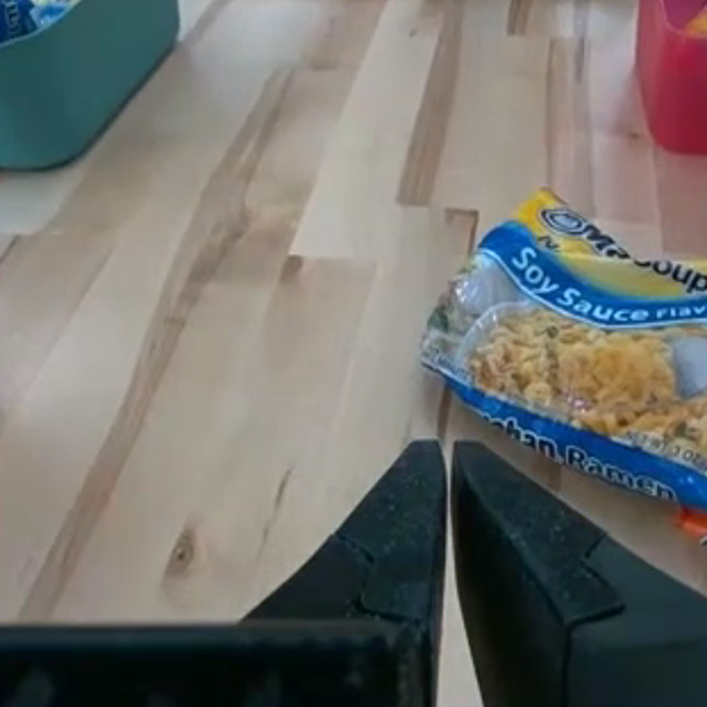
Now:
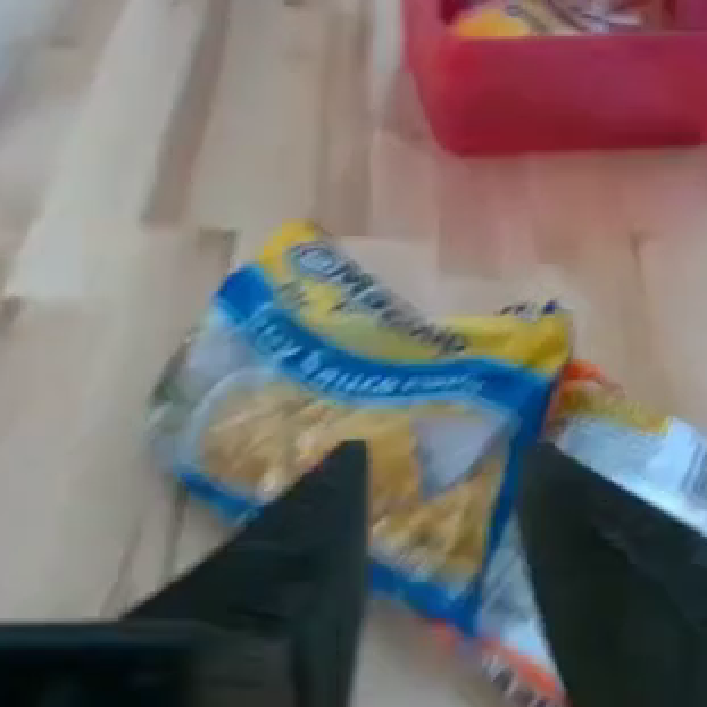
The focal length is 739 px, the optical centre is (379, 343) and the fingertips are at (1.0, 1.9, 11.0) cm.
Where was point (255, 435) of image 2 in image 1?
[518, 354]
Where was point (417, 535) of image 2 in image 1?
[674, 429]
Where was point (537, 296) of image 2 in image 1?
out of view
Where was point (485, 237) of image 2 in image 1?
[706, 220]
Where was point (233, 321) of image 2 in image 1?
[496, 264]
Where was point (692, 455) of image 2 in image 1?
out of view
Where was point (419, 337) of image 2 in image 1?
[666, 277]
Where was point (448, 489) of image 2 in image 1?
[701, 393]
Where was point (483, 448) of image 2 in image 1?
out of view
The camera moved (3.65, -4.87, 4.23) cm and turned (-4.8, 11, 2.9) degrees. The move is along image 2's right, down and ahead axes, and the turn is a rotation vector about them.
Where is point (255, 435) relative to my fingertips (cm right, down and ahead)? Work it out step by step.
Same point in image 1: (518, 354)
Lens distortion: small
With the camera's turn undone = (518, 354) rotated by (4.8, -11, -2.9) degrees = (373, 289)
Shift in y = 289 - 435 = -146 px
Pixels from centre = 289 - 343 = -54 px
Depth = (focal length * move down - pixels from centre * move ahead) / shift = (739 * (-4.87) - (-54) * 4.23) / (-146) = (-3598.93 - (-228.42)) / (-146) = -3370.51 / (-146) = 23.1 cm
Right of the camera = (x - centre x) * depth / focal length = (255 - 379) * 23.1 / 739 = -3.9 cm
Down from the camera = (y - centre y) * depth / focal length = (435 - 343) * 23.1 / 739 = 2.9 cm
From the fingertips = (right, down, depth) - fingertips = (-3.9, 2.9, 23.1) - (1.0, 1.9, 11.0) = (-4.9, 1.0, 12.1) cm
Between the fingers? no
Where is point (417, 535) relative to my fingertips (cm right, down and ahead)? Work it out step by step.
Same point in image 1: (674, 429)
Lens distortion: small
With the camera's turn undone = (674, 429) rotated by (4.8, -11, -2.9) degrees = (520, 353)
Shift in y = 353 - 535 = -182 px
Pixels from centre = 353 - 343 = 10 px
Depth = (focal length * move down - pixels from centre * move ahead) / shift = (739 * (-4.87) - 10 * 4.23) / (-182) = (-3598.93 - 42.3) / (-182) = -3641.23 / (-182) = 20.0 cm
Right of the camera = (x - centre x) * depth / focal length = (417 - 379) * 20.0 / 739 = 1.0 cm
Down from the camera = (y - centre y) * depth / focal length = (535 - 343) * 20.0 / 739 = 5.2 cm
From the fingertips = (right, down, depth) - fingertips = (1.0, 5.2, 20.0) - (1.0, 1.9, 11.0) = (0.0, 3.3, 9.0) cm
Between the fingers? no
